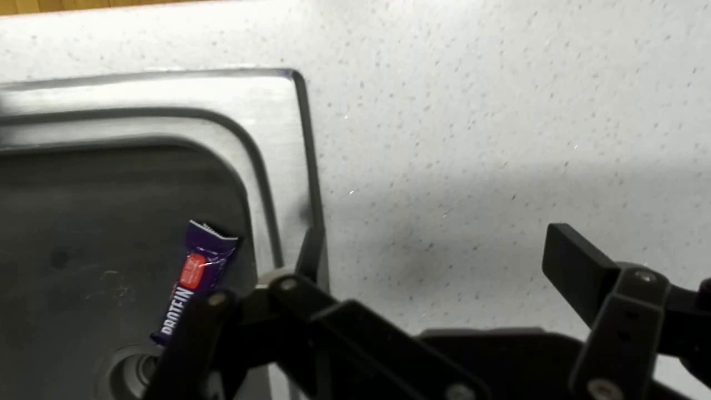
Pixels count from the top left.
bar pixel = (x=201, y=269)
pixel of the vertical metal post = not found
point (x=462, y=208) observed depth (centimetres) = 28.0
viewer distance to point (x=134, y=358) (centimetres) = 46.4
